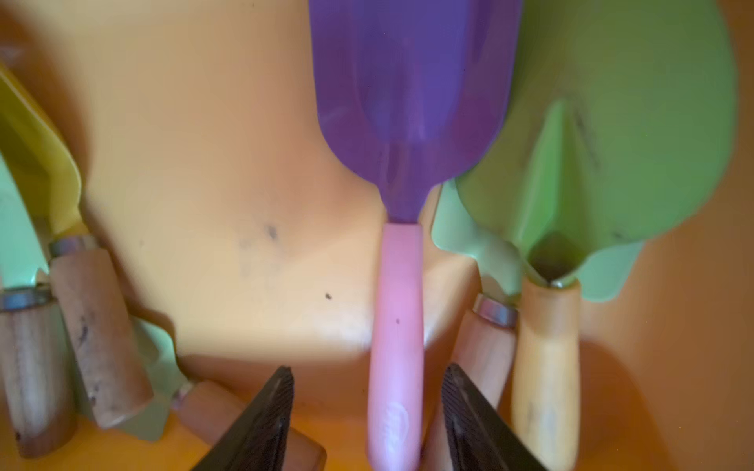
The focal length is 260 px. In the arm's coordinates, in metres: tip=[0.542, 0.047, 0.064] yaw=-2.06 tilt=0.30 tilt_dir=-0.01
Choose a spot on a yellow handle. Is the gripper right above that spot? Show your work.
Yellow handle: at (546, 401)
Where the gripper would land: (377, 346)
Offset right in the picture ≈ 0.065 m
Offset up in the picture ≈ -0.010 m
Picture right, in the arm's axes = (cos(yaw), sin(yaw)) = (cos(-2.06), sin(-2.06)) = (-0.470, -0.883)
Picture up, in the arm's axes = (-sin(yaw), cos(yaw)) = (0.883, -0.470)
Move = offset right * picture right + offset up * picture up = 0.065 * (-0.470, -0.883) + (-0.010) * (0.883, -0.470) = (-0.039, -0.053) m
New position = tip + move = (0.542, 0.047) + (-0.039, -0.053) = (0.503, -0.006) m
Length of the move = sqrt((-0.039)^2 + (-0.053)^2) = 0.066 m
Lined up (within 0.02 m)? 0.066 >= 0.02, so no
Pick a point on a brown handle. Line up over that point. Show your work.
Brown handle: at (82, 272)
Where the gripper would land: (377, 346)
Offset right in the picture ≈ -0.143 m
Offset up in the picture ≈ 0.022 m
Picture right, in the arm's axes = (cos(yaw), sin(yaw)) = (cos(-2.06), sin(-2.06)) = (-0.470, -0.883)
Picture up, in the arm's axes = (-sin(yaw), cos(yaw)) = (0.883, -0.470)
Move = offset right * picture right + offset up * picture up = -0.143 * (-0.470, -0.883) + 0.022 * (0.883, -0.470) = (0.087, 0.116) m
New position = tip + move = (0.542, 0.047) + (0.087, 0.116) = (0.629, 0.163) m
Length of the move = sqrt(0.087^2 + 0.116^2) = 0.145 m
Lined up before moving (within 0.02 m)? 0.145 >= 0.02, so no
